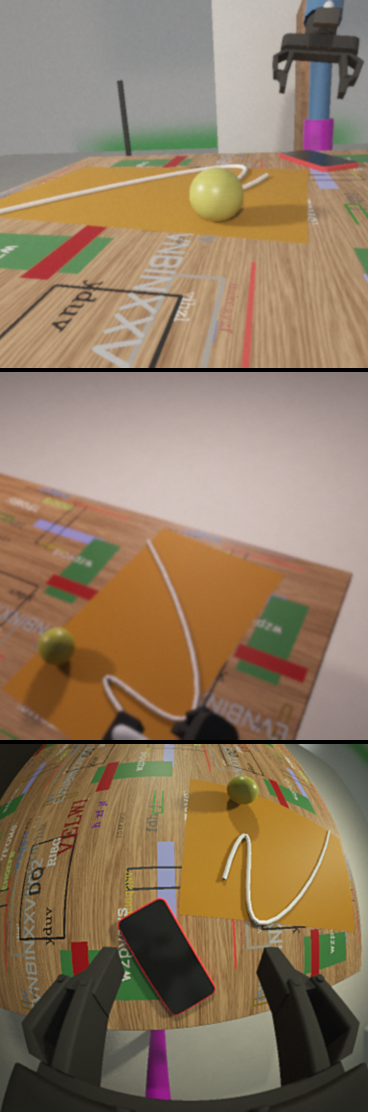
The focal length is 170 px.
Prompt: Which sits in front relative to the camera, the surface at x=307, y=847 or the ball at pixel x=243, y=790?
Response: the ball at pixel x=243, y=790

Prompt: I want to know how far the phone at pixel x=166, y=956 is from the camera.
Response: 200 mm

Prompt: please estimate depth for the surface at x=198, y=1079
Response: 887 mm

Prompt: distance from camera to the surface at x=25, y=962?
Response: 178 mm

